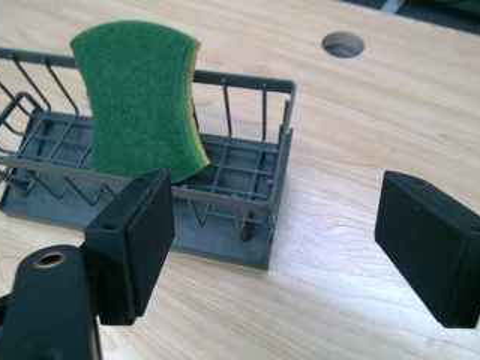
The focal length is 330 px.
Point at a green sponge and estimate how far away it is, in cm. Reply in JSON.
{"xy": [135, 56], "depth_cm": 19.2}
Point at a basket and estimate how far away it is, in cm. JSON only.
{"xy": [11, 110], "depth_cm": 26.4}
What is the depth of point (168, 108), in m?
0.20
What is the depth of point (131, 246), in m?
0.07
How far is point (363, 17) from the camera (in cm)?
41.6
